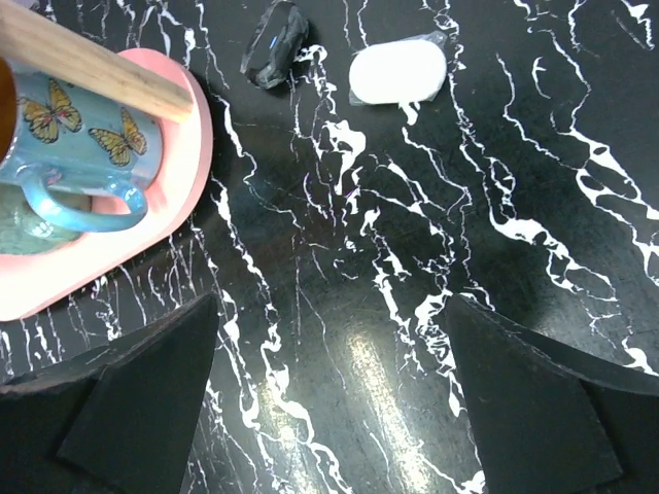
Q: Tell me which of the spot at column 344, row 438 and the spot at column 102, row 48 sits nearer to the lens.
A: The spot at column 102, row 48
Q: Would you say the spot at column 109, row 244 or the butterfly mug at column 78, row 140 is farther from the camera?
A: The spot at column 109, row 244
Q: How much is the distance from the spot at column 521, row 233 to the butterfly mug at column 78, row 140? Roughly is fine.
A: 309 millimeters
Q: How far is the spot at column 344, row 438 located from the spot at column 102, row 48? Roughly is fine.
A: 327 millimeters
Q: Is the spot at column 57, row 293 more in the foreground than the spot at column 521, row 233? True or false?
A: False
